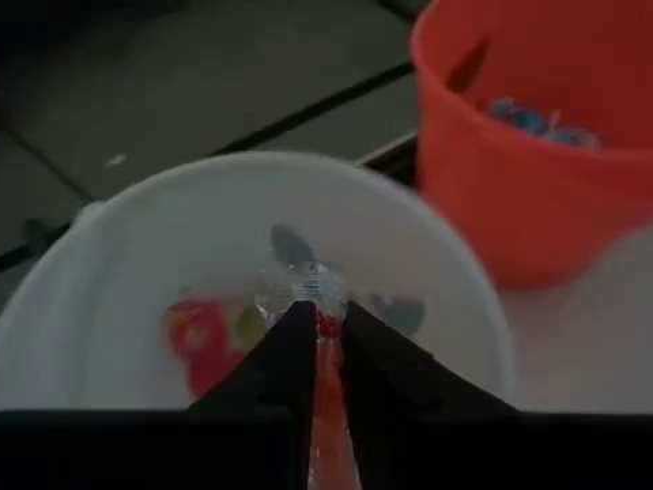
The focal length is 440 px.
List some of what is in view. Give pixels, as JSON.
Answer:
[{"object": "clear-wrapped candy", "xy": [313, 289]}]

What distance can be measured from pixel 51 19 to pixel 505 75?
2746 mm

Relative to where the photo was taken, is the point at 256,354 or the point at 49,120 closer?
the point at 256,354

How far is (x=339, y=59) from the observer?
187.0cm

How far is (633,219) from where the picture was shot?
0.19 m

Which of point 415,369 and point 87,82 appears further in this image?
point 87,82

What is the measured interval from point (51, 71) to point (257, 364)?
2.41m

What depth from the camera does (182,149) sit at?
5.239 feet

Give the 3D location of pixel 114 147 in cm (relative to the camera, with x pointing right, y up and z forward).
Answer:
(-80.8, 37.1, 161.9)

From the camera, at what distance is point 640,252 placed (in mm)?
270

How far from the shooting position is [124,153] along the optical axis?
1.60 m

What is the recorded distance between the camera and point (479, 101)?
0.939 feet

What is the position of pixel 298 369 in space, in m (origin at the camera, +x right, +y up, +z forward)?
(-0.005, -0.020, 0.070)

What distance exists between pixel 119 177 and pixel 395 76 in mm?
1131

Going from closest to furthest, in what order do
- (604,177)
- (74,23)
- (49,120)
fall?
(604,177) → (49,120) → (74,23)

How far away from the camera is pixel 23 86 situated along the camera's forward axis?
188.4 cm

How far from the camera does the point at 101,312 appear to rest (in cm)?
15.3

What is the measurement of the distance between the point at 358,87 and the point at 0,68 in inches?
67.71
